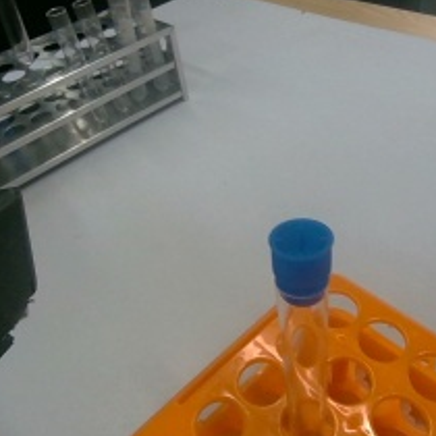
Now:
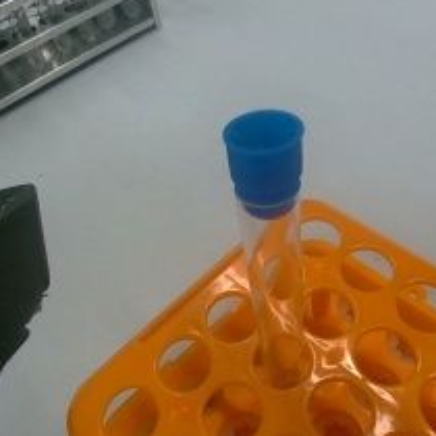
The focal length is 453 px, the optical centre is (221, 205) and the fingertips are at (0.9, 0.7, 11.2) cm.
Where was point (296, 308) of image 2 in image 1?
[320, 376]
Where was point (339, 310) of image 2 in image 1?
[356, 376]
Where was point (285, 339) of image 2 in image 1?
[309, 403]
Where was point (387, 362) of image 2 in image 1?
[401, 427]
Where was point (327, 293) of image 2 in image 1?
[346, 361]
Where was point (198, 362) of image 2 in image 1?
[229, 422]
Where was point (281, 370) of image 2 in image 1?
[305, 432]
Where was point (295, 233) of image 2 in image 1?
[323, 316]
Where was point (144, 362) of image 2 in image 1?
[183, 421]
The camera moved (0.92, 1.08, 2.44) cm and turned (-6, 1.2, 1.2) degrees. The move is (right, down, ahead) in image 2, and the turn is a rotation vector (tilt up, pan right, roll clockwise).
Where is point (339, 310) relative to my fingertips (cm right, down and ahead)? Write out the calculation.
In image 1: (356, 376)
Lens distortion: small, but the point shifts too little to triangulate reliably
Depth by eye ≈ 15.3 cm
Right of the camera = (x - centre x) * depth / focal length = (339 - 221) * 15.3 / 453 = 4.0 cm
Down from the camera = (y - centre y) * depth / focal length = (310 - 205) * 15.3 / 453 = 3.5 cm
From the fingertips = (right, down, depth) - fingertips = (4.0, 3.5, 15.3) - (0.9, 0.7, 11.2) = (3.1, 2.8, 4.1) cm
Between the fingers? no
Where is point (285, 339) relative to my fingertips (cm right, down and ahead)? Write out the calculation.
In image 1: (309, 403)
Lens distortion: small, but the point shifts too little to triangulate reliably
Depth by eye ≈ 13.5 cm
Right of the camera = (x - centre x) * depth / focal length = (285 - 221) * 13.5 / 453 = 1.9 cm
Down from the camera = (y - centre y) * depth / focal length = (339 - 205) * 13.5 / 453 = 4.0 cm
From the fingertips = (right, down, depth) - fingertips = (1.9, 4.0, 13.5) - (0.9, 0.7, 11.2) = (1.0, 3.3, 2.3) cm
Between the fingers? no
